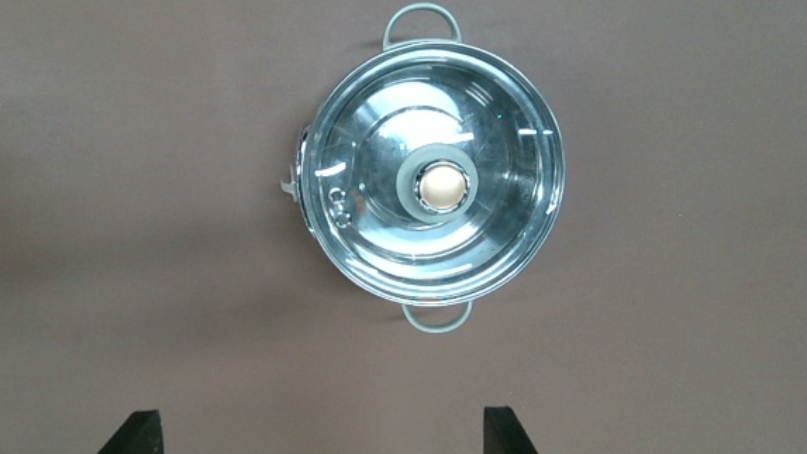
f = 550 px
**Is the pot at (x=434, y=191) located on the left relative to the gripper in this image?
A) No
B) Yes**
A

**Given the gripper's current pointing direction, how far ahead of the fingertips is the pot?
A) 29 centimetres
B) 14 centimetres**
A

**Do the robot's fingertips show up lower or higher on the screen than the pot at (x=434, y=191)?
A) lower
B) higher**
A

